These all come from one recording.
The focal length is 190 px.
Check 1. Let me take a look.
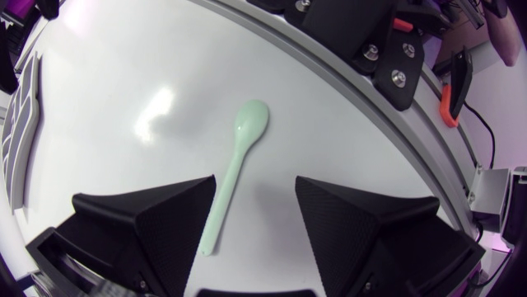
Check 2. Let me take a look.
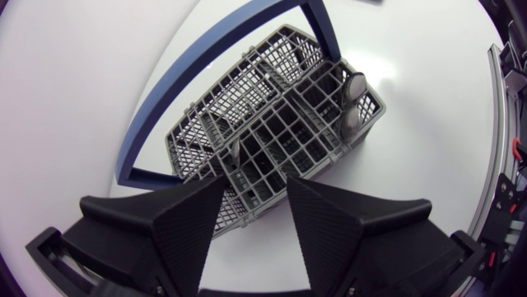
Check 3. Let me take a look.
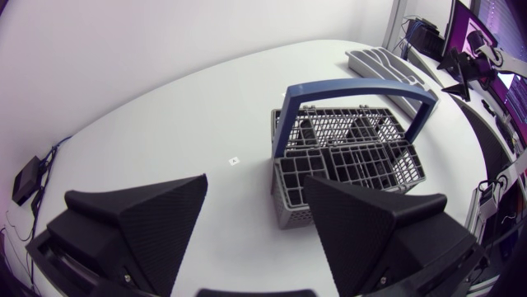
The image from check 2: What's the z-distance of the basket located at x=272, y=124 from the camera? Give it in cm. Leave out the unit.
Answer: 17.0
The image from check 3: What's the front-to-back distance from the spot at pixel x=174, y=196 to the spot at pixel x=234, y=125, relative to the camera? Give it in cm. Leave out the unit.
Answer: 34.0
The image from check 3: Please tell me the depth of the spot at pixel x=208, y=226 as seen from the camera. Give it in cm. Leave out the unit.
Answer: 27.2
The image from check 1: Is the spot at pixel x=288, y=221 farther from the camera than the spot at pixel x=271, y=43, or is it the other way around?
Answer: spot at pixel x=271, y=43
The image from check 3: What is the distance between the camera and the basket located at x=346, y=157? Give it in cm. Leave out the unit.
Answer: 21.5
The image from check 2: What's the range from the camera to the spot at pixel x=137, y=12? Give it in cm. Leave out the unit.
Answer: 39.9
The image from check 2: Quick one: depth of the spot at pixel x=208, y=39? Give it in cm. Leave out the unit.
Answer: 8.7
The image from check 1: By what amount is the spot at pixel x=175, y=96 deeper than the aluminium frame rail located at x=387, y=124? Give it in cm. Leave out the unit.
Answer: 2.5
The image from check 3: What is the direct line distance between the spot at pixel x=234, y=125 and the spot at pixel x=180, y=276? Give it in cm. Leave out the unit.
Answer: 32.3
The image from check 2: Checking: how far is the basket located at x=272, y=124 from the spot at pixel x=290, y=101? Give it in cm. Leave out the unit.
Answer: 2.7
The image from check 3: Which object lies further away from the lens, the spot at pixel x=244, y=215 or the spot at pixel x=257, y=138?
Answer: spot at pixel x=257, y=138
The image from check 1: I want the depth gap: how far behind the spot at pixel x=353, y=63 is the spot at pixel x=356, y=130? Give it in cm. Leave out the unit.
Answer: 3.7
